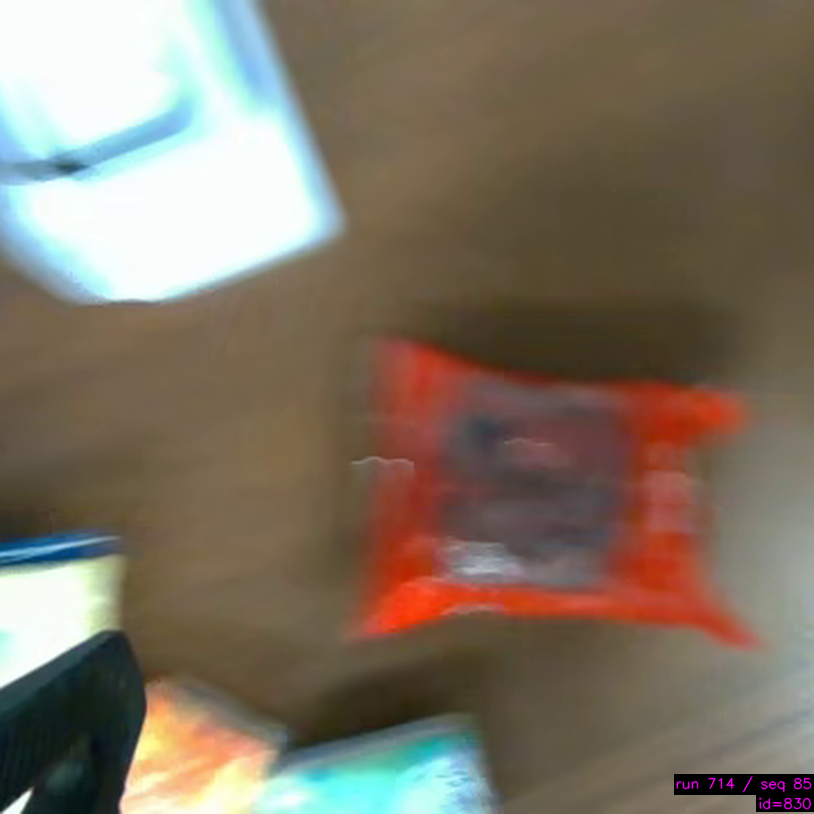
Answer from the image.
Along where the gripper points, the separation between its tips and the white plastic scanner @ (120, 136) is 232 mm.
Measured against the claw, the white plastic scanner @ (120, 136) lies left.
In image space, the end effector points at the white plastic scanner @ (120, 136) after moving up.
